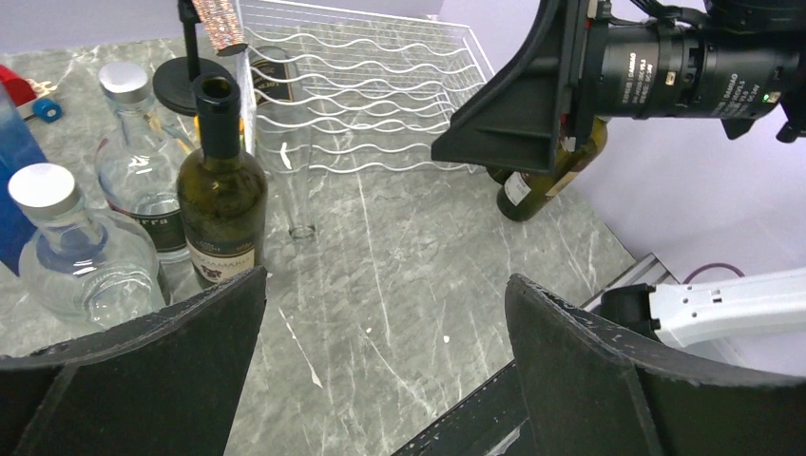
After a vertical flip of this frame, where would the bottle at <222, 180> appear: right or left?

Left.

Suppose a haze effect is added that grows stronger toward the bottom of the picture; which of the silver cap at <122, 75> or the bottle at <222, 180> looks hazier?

The bottle.

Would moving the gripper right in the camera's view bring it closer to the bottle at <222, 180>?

No.

